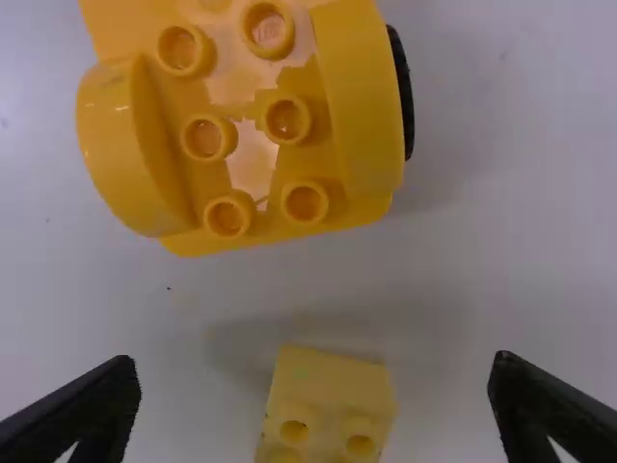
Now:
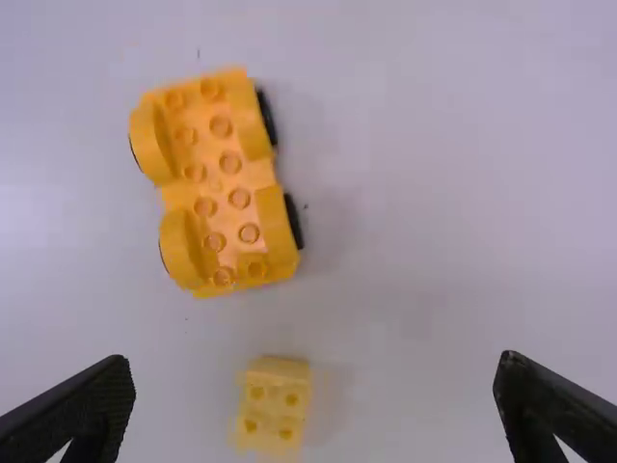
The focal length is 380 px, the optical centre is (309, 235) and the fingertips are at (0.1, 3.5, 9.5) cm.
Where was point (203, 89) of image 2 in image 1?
out of view
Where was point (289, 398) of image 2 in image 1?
[353, 439]
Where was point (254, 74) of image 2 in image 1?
out of view
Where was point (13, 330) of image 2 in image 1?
out of view
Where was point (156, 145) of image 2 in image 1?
out of view
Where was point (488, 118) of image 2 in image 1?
out of view
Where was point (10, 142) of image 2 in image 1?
out of view
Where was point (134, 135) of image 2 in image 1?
out of view
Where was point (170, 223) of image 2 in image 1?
[101, 85]
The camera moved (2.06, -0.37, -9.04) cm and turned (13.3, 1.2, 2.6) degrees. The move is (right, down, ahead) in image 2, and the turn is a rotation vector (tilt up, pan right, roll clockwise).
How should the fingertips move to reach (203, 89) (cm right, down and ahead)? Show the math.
Same point in image 1: out of view, so can't triangulate
Depth ≈ 15.8 cm
Right of the camera = (x - centre x) · depth / focal length = (203 - 309) · 15.8 / 380 = -4.4 cm
Down from the camera = (y - centre y) · depth / focal length = (89 - 235) · 15.8 / 380 = -6.1 cm
Offset = (right, down, depth) - fingertips = (-4.4, -6.1, 15.8) - (0.1, 3.5, 9.5) = (-4.5, -9.6, 6.3) cm
Between the fingers? no
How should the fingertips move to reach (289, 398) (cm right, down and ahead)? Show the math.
Same point in image 1: (353, 439)
Lens distortion: small
Corrected for the turn = (353, 439) rotated by (-13.3, -1.2, -2.6) degrees = (365, 568)
Shift in y = 568 - 398 = 170 px
Pixels from centre = 568 - 235 = 333 px
Depth = (focal length · move down - pixels from centre · move ahead) / shift = (380 · (-0.37) - 333 · (-9.04)) / 170 = (-140.6 - (-3010.32)) / 170 = 2869.72 / 170 = 16.9 cm
Right of the camera = (x - centre x) · depth / focal length = (289 - 309) · 16.9 / 380 = -0.9 cm
Down from the camera = (y - centre y) · depth / focal length = (398 - 235) · 16.9 / 380 = 7.2 cm
Offset = (right, down, depth) - fingertips = (-0.9, 7.2, 16.9) - (0.1, 3.5, 9.5) = (-1.0, 3.7, 7.4) cm
Between the fingers? no
